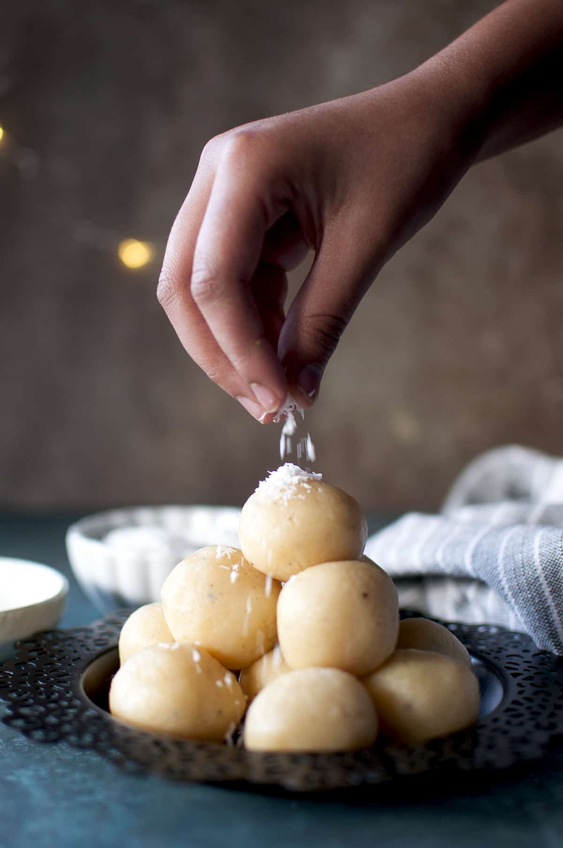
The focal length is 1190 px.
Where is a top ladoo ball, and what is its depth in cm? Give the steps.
Position in the image: (299, 524)
Opposite edges: (238, 529), (364, 521)
Size in the image = √((364 − 238)² + (529 − 521)²) = 126 px
Actual size ≈ 4.2 cm
Distance from the camera = focal length × actual size ÷ size in the image = 1190 × 4.2 ÷ 126 = 39.7 cm
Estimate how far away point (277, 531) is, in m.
0.39
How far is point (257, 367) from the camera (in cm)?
41.6
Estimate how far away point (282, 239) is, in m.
0.47
